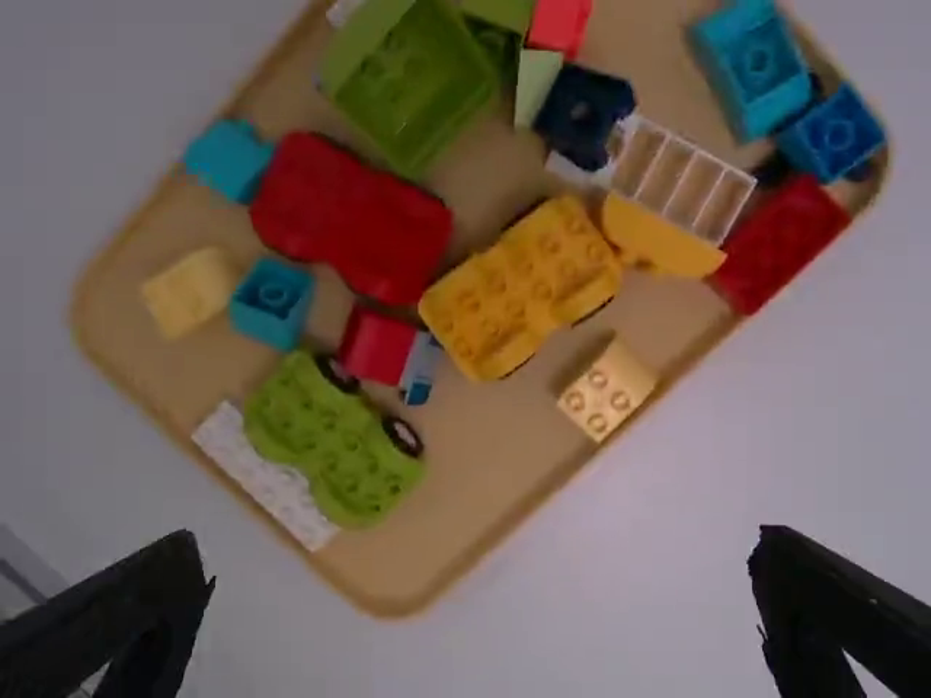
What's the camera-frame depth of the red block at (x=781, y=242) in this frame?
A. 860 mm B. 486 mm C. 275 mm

C. 275 mm

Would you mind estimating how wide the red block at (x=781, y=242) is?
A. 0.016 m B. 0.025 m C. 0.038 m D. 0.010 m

C. 0.038 m

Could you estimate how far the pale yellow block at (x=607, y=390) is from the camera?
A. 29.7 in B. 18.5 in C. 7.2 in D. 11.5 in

D. 11.5 in

